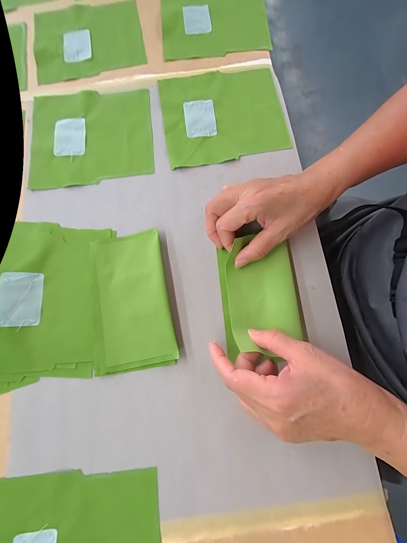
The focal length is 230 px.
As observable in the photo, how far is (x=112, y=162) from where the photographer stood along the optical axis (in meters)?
0.32

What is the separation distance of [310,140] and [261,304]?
1287 millimetres

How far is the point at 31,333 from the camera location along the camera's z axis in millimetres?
260

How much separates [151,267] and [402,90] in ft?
1.14

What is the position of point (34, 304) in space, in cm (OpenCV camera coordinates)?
(-19.2, 3.8, 26.5)

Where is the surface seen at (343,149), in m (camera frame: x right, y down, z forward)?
(0.153, -0.133, 0.256)

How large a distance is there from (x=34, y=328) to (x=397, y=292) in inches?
14.89

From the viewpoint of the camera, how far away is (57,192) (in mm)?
304

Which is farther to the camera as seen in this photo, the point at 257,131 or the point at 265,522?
the point at 257,131

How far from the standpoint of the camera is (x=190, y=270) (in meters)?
0.28

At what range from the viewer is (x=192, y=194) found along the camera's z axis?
30.4 centimetres

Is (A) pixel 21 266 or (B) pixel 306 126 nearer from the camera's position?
(A) pixel 21 266

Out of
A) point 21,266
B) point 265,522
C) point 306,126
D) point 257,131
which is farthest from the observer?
point 306,126

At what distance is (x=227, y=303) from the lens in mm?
271

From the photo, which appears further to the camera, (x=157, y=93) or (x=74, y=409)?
(x=157, y=93)

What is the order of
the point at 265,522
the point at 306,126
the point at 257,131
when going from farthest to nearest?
1. the point at 306,126
2. the point at 257,131
3. the point at 265,522

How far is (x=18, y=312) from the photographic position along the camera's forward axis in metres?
0.26

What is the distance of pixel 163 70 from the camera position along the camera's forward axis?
35.0cm

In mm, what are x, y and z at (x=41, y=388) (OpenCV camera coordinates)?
(-174, 126, 252)

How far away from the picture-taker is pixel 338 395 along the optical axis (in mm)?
181

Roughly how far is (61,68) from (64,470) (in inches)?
20.54

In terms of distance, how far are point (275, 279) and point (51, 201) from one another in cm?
29.5

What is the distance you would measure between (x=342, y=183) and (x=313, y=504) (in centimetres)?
32.0
